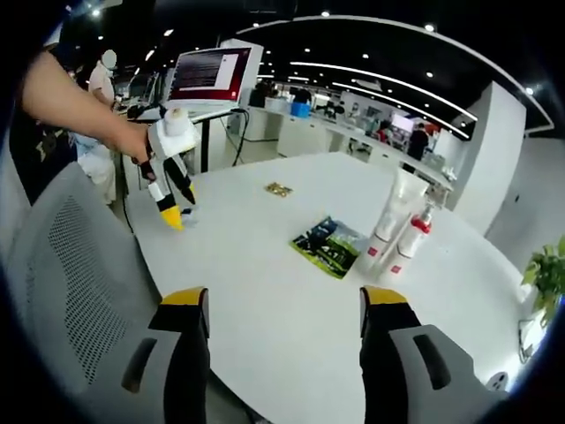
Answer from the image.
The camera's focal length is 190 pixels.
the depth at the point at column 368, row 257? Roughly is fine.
Roughly 29 cm.
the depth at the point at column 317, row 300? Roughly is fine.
Roughly 25 cm.
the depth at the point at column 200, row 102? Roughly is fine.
Roughly 55 cm.
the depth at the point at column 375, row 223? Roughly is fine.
Roughly 47 cm.
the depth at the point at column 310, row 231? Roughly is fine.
Roughly 38 cm.
